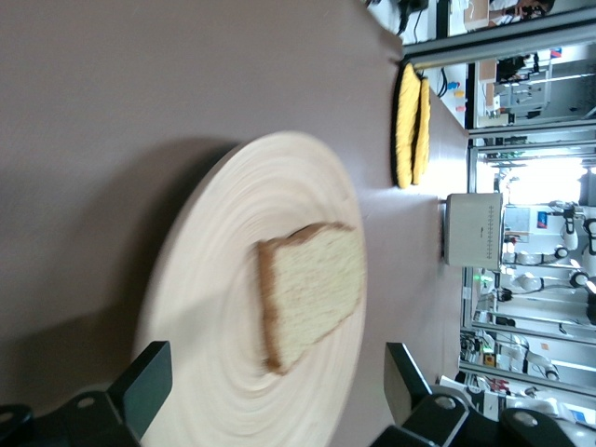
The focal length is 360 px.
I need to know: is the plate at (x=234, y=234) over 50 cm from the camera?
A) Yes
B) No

B

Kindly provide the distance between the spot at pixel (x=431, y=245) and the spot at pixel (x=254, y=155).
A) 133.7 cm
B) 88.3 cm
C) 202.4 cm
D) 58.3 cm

B

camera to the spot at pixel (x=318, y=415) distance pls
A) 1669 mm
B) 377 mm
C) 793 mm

B

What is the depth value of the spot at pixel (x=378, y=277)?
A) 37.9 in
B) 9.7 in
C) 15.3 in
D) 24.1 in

D

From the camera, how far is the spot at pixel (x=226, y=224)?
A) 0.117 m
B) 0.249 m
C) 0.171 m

B

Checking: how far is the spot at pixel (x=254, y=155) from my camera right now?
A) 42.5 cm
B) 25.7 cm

B

